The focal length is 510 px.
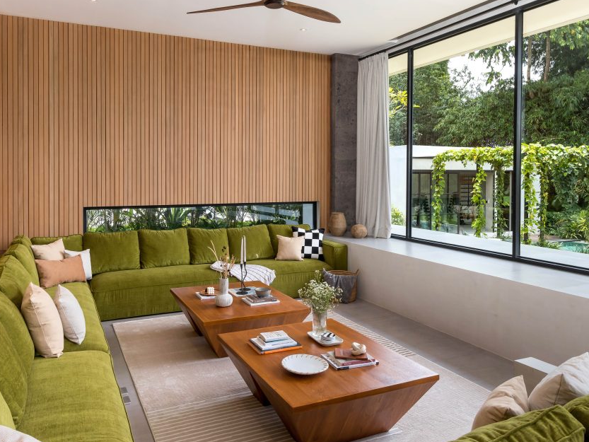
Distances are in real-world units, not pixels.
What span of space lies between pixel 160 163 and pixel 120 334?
219 cm

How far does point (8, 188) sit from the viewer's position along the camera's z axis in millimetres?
5256

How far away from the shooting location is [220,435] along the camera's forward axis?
110 inches

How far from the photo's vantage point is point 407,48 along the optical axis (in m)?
6.07

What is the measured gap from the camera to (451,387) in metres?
3.42

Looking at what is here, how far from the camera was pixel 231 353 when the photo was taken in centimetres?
309

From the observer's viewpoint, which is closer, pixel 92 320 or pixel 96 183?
pixel 92 320

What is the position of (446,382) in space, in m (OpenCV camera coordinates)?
(1.05, 1.12, 3.50)

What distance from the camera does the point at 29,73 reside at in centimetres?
530

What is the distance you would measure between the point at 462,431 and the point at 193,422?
153cm

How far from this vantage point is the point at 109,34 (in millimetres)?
5583

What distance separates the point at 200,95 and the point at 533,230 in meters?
3.95

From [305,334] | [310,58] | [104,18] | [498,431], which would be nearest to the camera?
[498,431]

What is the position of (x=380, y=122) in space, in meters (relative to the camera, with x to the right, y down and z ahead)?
(1.07, -1.23, 6.35)

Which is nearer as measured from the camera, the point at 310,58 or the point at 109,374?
the point at 109,374

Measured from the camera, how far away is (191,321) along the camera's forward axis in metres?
4.49

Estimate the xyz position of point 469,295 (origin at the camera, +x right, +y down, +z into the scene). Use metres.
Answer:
(1.50, 0.64, 4.35)

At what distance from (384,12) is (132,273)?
11.9 feet

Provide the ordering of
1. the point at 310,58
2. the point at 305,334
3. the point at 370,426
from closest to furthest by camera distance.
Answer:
1. the point at 370,426
2. the point at 305,334
3. the point at 310,58

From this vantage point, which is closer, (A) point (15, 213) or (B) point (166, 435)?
(B) point (166, 435)

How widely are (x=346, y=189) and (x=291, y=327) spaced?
3712 millimetres

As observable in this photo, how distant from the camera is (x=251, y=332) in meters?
3.39

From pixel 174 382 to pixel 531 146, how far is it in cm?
364
